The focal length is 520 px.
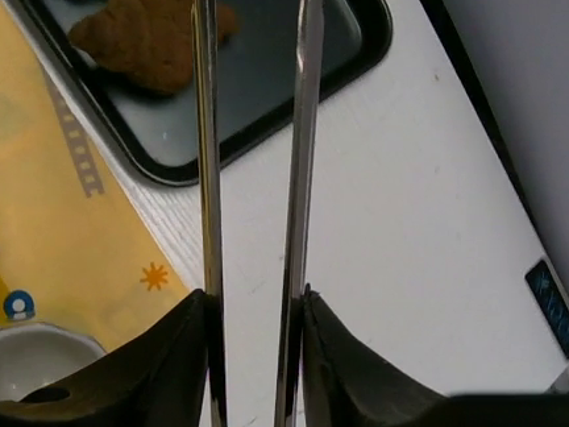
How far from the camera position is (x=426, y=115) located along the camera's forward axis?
45.6 cm

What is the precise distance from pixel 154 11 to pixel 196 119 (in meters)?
0.080

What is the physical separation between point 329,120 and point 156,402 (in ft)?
1.173

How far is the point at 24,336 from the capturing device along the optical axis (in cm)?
22.8

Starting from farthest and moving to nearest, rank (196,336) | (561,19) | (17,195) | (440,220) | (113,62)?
(440,220) → (561,19) → (17,195) → (113,62) → (196,336)

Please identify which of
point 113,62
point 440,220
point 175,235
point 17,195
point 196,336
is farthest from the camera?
point 440,220

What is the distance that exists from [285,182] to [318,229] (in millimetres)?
46

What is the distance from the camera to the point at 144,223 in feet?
1.172

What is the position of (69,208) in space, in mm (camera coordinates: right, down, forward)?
(-142, -3, 339)

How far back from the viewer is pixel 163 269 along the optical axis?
1.185 ft

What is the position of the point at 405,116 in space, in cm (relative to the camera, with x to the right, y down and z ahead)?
(10.3, -8.2, 44.7)

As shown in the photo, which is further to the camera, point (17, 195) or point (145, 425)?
point (17, 195)

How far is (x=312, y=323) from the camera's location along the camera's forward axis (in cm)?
11.4

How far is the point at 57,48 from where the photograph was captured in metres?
0.323

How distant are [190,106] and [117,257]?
11.9 cm

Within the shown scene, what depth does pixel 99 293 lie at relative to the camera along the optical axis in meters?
0.344

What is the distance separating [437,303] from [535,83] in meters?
0.203

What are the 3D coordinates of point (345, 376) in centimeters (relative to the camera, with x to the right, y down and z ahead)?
(1.0, 2.7, 8.4)

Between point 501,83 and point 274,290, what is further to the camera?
point 501,83

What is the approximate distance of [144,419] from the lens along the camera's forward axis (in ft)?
0.244

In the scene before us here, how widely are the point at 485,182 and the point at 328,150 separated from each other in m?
0.164

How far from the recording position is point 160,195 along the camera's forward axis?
364 mm

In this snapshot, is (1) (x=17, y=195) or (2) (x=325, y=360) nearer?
(2) (x=325, y=360)
